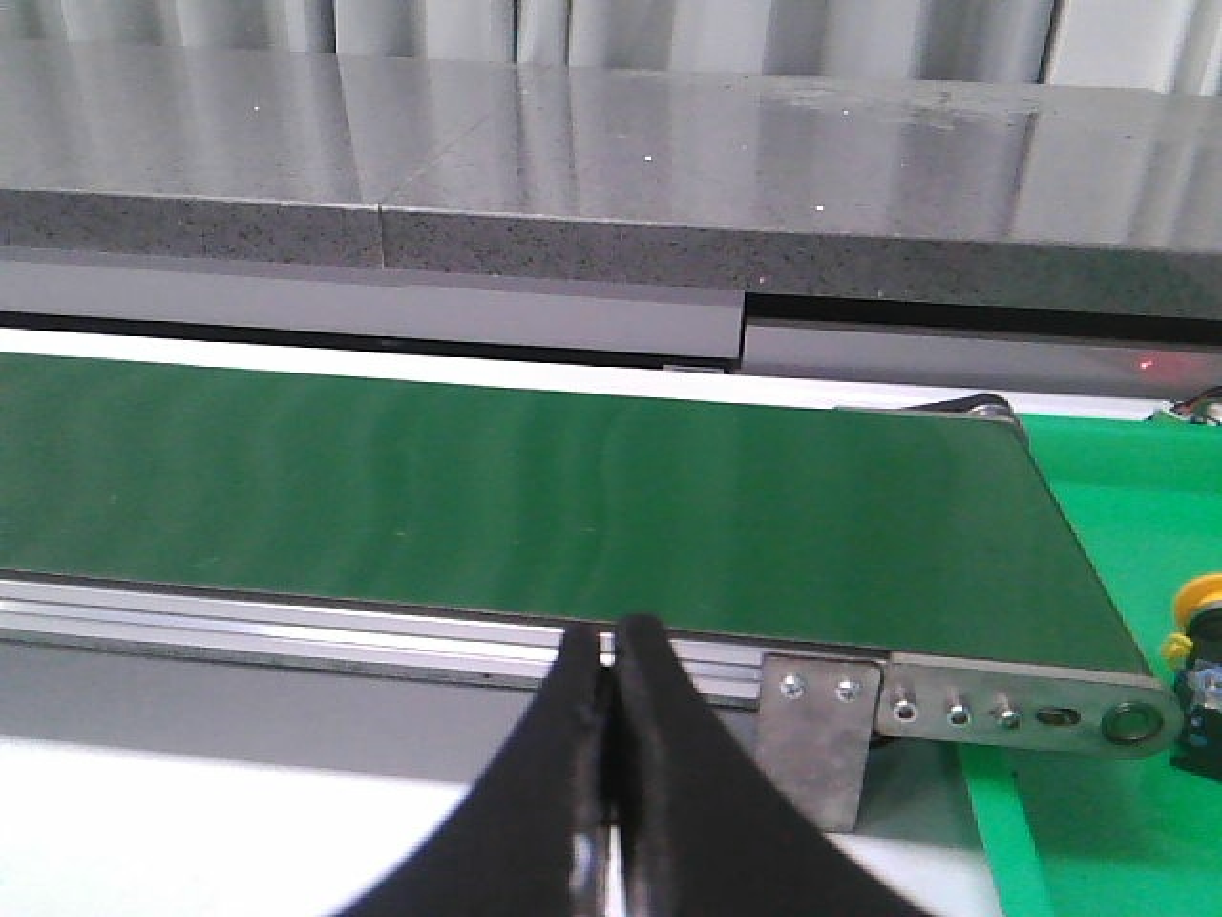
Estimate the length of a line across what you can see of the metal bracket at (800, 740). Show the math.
True size ≈ 3.3 cm
Edges: (756, 735), (868, 748)
Size in the image = √((868 − 756)² + (748 − 735)²) = 113 px
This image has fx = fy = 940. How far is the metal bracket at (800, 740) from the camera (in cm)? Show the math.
Distance from the camera = focal length × true size ÷ size in the image = 940 × 3.3 ÷ 113 = 27.5 cm
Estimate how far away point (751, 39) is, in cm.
106.1
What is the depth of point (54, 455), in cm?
35.3
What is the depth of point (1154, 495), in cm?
47.5
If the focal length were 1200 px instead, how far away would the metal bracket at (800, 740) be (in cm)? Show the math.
Distance from the camera = focal length × true size ÷ size in the image = 1200 × 3.3 ÷ 113 = 35.0 cm
